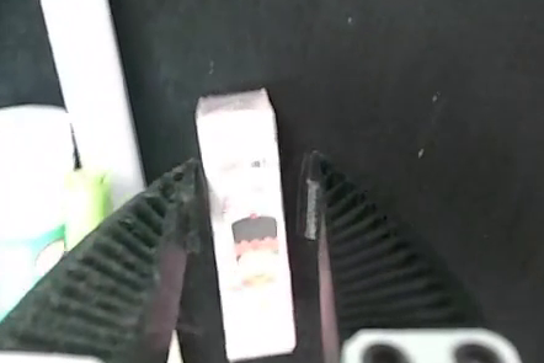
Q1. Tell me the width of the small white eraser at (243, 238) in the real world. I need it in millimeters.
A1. Side to side, the width of the small white eraser at (243, 238) is about 16 millimeters.

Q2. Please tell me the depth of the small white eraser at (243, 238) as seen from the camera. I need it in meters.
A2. Looking through the camera, the small white eraser at (243, 238) is about 0.123 meters away.

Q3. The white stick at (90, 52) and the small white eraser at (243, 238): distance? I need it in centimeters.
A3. The segment joining the white stick at (90, 52) and the small white eraser at (243, 238) has a length of 5.2 centimeters.

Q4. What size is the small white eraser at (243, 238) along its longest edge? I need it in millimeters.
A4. The estimate for the length of the small white eraser at (243, 238) is 63 millimeters.

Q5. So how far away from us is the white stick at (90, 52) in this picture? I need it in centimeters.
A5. The white stick at (90, 52) sits 12.0 centimeters from the camera.

